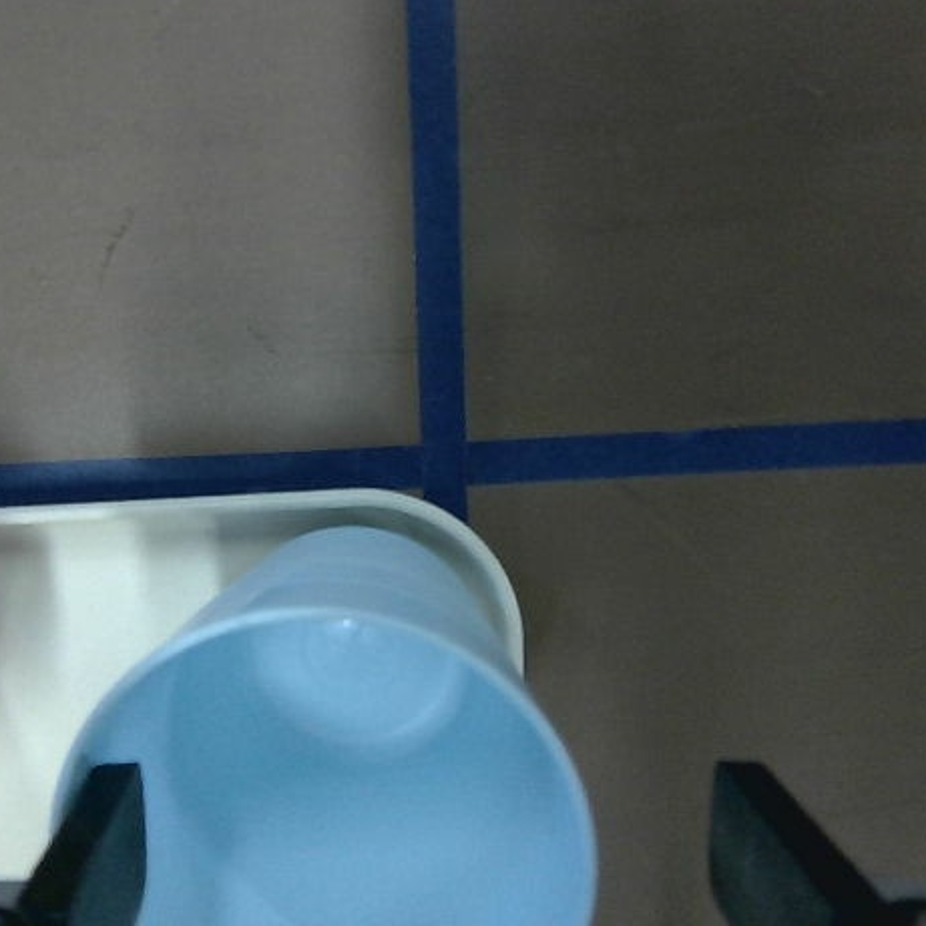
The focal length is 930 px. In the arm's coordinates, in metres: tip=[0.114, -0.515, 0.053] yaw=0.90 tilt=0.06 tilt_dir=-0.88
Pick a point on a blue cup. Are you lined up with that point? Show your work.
Blue cup: at (352, 760)
Where the gripper would land: (422, 665)
Offset right in the picture ≈ -0.016 m
Offset up in the picture ≈ -0.020 m
Picture right, in the arm's axes = (cos(yaw), sin(yaw)) = (cos(0.90), sin(0.90)) = (0.622, 0.783)
Picture up, in the arm's axes = (-sin(yaw), cos(yaw)) = (-0.783, 0.622)
Move = offset right × picture right + offset up × picture up = -0.016 × (0.622, 0.783) + (-0.020) × (-0.783, 0.622) = (0.006, -0.025) m
Goal = tip + move = (0.114, -0.515) + (0.006, -0.025) = (0.120, -0.540) m
Distance to move = √(0.006² + (-0.025)²) = 0.026 m
Lined up (within 0.02 m)? 0.026 ≥ 0.02, so no
